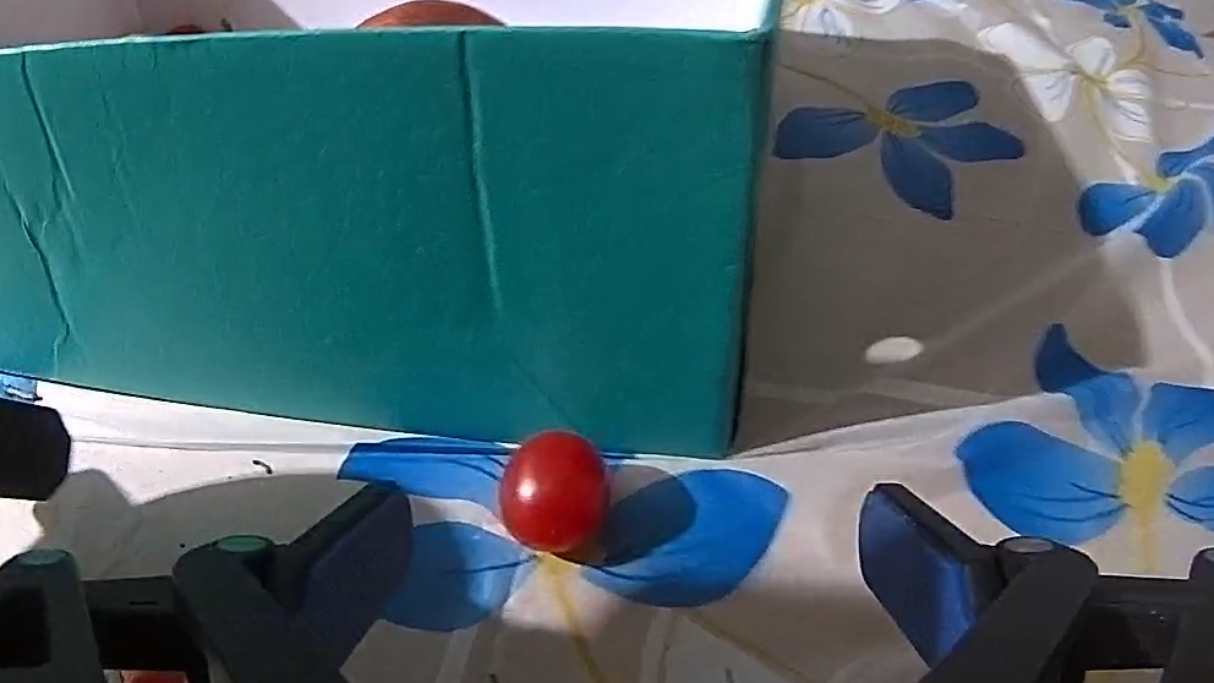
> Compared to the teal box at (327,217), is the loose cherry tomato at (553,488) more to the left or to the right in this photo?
right
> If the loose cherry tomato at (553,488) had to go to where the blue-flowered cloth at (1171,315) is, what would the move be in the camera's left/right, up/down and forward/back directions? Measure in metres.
right: 0.191 / up: 0.033 / forward: 0.067
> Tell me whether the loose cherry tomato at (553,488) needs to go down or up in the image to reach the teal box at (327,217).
up
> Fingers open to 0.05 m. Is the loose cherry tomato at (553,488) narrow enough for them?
Yes
